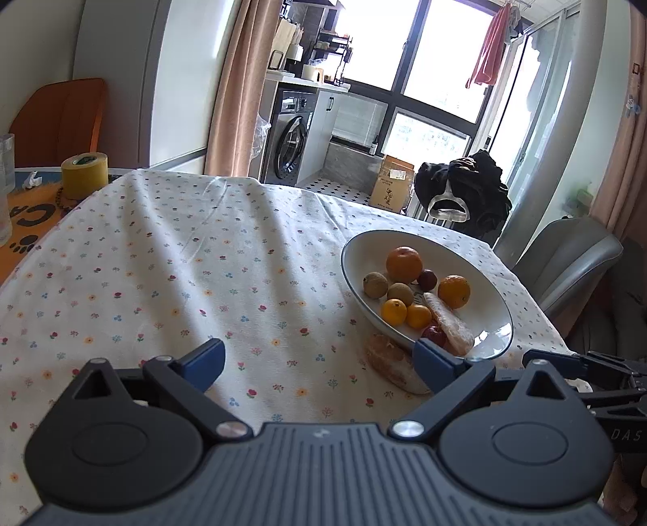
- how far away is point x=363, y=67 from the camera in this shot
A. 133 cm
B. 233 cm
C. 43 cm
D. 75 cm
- B. 233 cm
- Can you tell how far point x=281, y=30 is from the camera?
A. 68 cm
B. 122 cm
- B. 122 cm
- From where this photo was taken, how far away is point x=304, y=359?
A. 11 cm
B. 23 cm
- B. 23 cm
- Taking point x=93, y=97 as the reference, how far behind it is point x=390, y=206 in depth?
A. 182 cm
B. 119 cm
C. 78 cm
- A. 182 cm
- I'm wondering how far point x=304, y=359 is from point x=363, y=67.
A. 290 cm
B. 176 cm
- A. 290 cm
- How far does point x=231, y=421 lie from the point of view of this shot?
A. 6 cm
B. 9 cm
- A. 6 cm
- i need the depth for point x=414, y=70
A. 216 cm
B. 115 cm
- A. 216 cm
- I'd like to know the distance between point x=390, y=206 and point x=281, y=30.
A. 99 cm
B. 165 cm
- B. 165 cm
